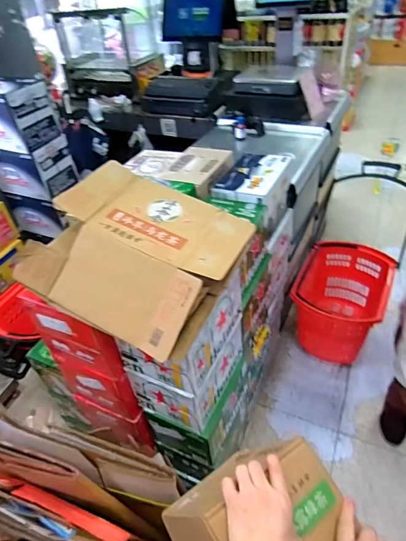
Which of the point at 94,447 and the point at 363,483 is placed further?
the point at 363,483

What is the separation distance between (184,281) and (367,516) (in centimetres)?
122.5

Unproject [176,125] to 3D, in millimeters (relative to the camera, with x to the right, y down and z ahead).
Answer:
(-157, -872, 2195)

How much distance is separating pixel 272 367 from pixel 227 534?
1427 mm

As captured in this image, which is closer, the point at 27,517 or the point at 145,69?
the point at 27,517

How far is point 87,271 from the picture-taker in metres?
0.757

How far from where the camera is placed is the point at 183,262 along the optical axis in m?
0.736

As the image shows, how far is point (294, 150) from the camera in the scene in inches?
72.58

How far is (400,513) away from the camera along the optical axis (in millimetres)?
1301

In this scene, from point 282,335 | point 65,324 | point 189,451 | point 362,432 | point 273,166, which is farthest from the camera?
point 282,335

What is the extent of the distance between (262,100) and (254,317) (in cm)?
134.5

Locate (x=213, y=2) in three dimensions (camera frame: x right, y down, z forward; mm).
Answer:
(60, -1493, 2035)

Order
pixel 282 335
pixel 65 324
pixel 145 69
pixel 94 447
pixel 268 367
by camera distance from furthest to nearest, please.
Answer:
pixel 145 69
pixel 282 335
pixel 268 367
pixel 65 324
pixel 94 447

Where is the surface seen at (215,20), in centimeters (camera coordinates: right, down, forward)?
(7.2, -143.8, 210.0)

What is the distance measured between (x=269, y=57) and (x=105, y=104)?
1.117 metres

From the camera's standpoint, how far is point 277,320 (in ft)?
5.827

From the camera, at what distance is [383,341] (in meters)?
1.780

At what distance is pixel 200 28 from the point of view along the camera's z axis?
2185 mm

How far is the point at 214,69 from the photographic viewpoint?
2.307 metres

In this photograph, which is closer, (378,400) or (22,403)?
(378,400)

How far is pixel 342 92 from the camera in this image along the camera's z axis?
2137 mm

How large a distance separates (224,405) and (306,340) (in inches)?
28.86

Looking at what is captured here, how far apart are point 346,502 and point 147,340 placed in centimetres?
40.3
